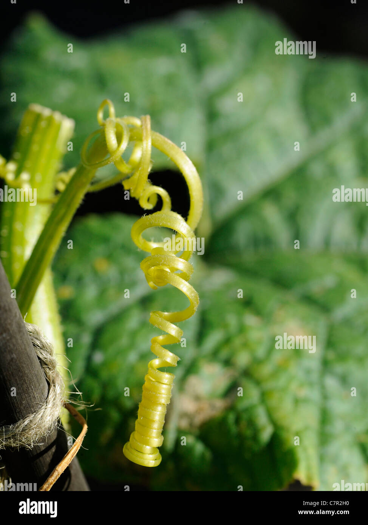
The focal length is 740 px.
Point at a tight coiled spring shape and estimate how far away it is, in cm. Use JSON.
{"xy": [157, 257], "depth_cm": 14.8}
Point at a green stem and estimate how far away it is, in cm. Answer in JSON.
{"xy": [51, 237], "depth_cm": 16.0}
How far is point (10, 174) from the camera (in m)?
0.184
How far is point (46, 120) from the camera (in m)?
0.189
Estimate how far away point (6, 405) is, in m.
0.140
